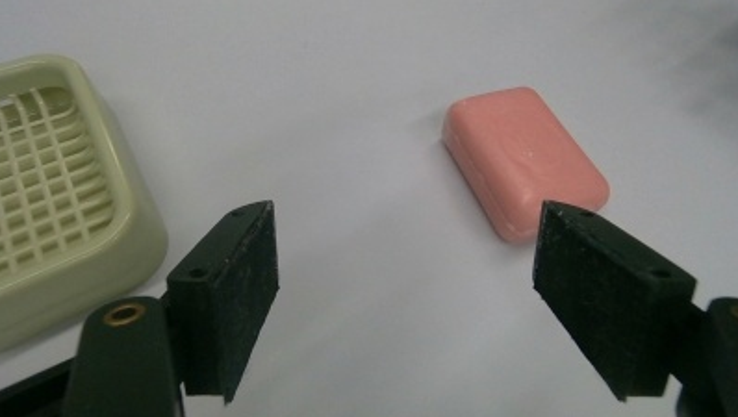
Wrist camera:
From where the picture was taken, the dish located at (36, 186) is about 17.2 centimeters away.
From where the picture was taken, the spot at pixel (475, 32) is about 28.1 centimeters away.
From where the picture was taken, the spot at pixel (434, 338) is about 17.0 centimeters away.
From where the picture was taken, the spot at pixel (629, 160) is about 23.1 centimeters away.
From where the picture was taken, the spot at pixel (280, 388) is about 15.5 centimeters away.
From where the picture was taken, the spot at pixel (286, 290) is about 17.5 centimeters away.
